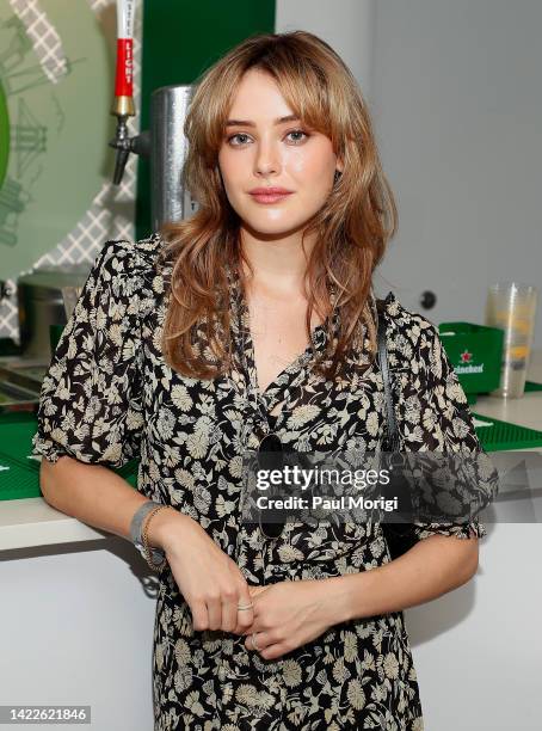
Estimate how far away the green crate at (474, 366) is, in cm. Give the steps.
Edge pixels: (470, 322), (470, 402)
True size: about 15.9 cm
Apparent size = 402 - 322 = 80 px
Focal length: about 1080 px
Distance = focal length * true size / apparent size = 1080 * 15.9 / 80 = 214.7 cm
